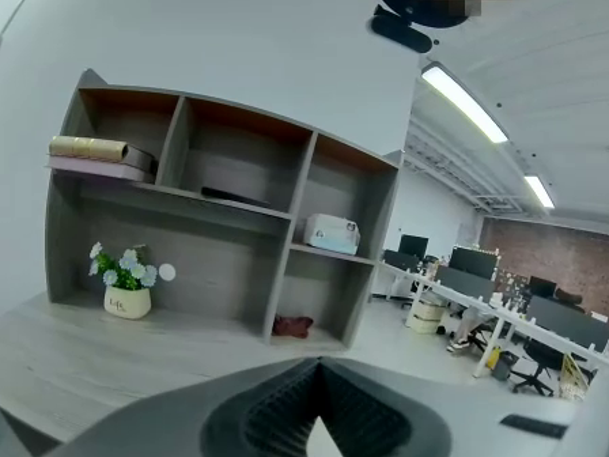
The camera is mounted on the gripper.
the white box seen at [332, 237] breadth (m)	0.093
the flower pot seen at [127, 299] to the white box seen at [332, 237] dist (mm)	539
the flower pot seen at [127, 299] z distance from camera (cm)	39.1
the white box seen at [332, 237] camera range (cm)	51.7
